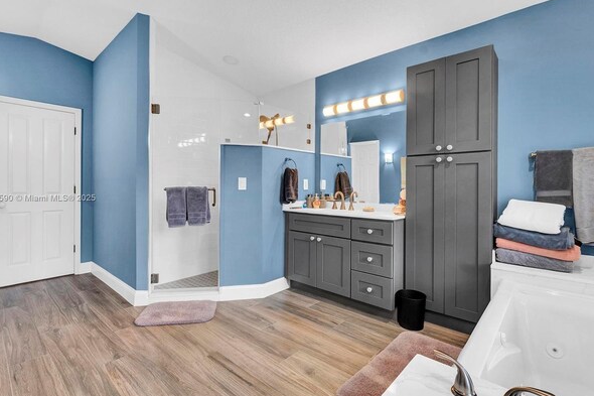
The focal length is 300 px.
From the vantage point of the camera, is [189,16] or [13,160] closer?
[189,16]

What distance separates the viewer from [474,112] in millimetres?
2333

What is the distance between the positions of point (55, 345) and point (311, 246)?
2209 millimetres

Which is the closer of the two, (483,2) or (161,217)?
(483,2)

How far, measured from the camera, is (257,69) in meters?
3.70

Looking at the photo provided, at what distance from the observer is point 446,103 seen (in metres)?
2.45

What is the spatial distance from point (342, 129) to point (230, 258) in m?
1.91

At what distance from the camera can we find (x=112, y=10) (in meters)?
2.78

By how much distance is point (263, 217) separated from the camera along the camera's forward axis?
3.10m

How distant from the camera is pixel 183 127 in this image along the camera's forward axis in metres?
3.33

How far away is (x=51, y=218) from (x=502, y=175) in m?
4.88

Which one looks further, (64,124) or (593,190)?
(64,124)

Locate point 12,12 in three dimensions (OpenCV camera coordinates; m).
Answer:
(-2.84, -1.85, 2.89)

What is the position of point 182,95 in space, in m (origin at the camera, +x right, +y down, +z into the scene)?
(-1.41, -1.27, 3.64)

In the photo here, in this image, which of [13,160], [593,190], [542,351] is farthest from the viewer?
[13,160]

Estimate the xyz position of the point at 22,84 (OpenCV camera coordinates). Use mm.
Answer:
(-3178, -1317, 3360)

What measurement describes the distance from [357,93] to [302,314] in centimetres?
243

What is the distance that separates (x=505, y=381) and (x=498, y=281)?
0.90 meters

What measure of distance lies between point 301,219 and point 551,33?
2535 millimetres

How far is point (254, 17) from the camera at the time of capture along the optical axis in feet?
8.96

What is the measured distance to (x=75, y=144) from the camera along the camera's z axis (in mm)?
3776

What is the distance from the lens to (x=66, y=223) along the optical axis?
372 cm

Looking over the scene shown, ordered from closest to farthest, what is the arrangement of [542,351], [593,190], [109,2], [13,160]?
1. [542,351]
2. [593,190]
3. [109,2]
4. [13,160]
